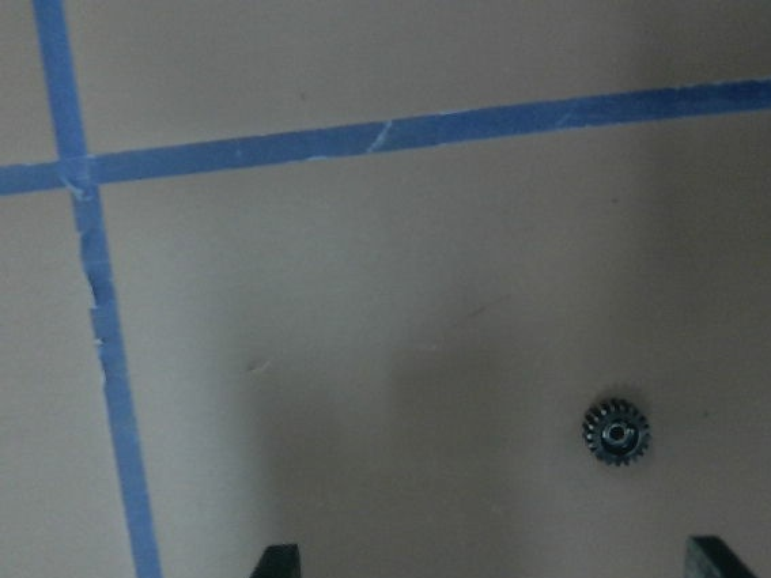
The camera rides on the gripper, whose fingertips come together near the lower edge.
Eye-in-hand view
sideways offset of the bearing gear @ <615, 425> from fingertips - right by 4.9 cm
Vertical direction from the gripper axis to the bearing gear @ <615, 425> in wrist view - up
approach-axis distance from fingertips to the bearing gear @ <615, 425> - 6.3 cm
